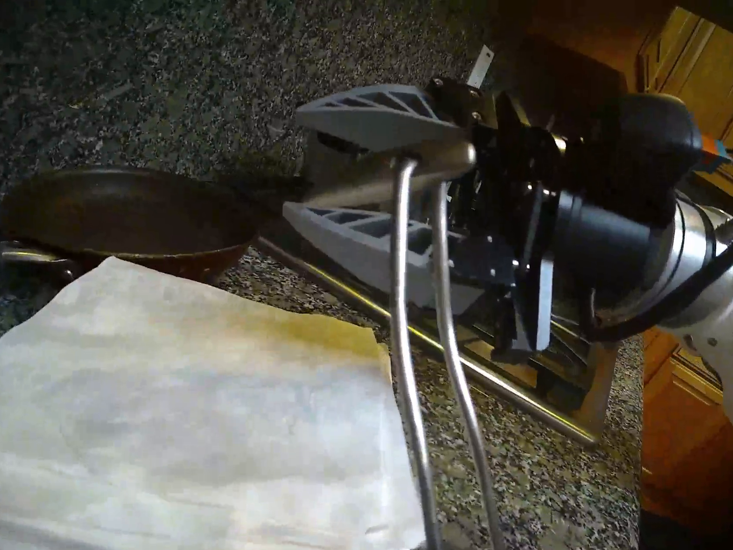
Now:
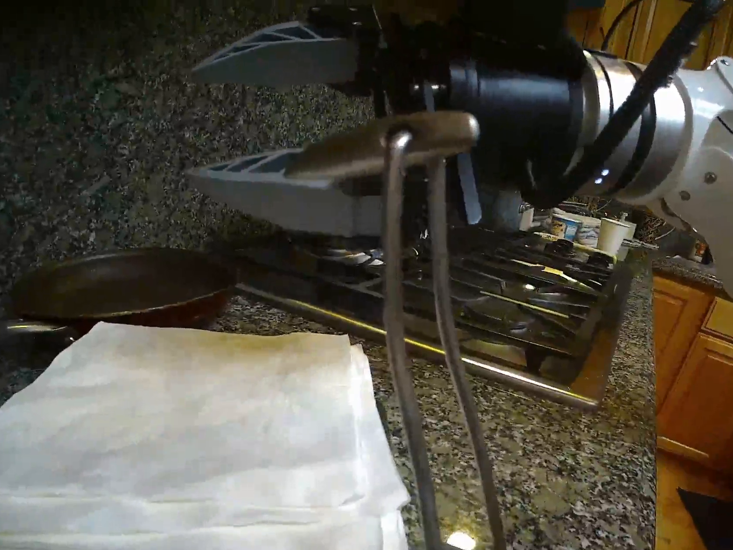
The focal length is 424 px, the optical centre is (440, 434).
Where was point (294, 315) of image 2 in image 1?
[308, 281]
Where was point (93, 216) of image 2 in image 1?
[105, 123]
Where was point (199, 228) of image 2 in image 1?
[212, 154]
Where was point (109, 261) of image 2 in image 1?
[115, 178]
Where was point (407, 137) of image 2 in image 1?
moved
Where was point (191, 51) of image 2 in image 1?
out of view
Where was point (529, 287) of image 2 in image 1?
hidden
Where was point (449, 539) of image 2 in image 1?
out of view
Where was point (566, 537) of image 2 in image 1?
out of view
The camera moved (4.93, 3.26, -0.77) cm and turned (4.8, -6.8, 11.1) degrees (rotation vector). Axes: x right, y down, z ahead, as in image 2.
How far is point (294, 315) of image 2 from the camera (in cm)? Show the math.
Match in image 1: (308, 281)
Lens distortion: small
Without the rotation = (308, 281) rotated by (-4.8, 6.8, -11.1) degrees = (342, 346)
Parallax in x = 342 - 294 = 48 px
Pixels from centre = 342 - 440 = -98 px
Depth = (focal length · move right - pixels from centre · move ahead) / parallax = (424 · 4.93 - (-98) · (-0.77)) / 48 = (2090.32 - 75.46) / 48 = 2014.86 / 48 = 42.0 cm
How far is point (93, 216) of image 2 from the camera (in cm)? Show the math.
Match in image 1: (105, 123)
Lens distortion: too large to triangulate
Depth ≈ 40.4 cm
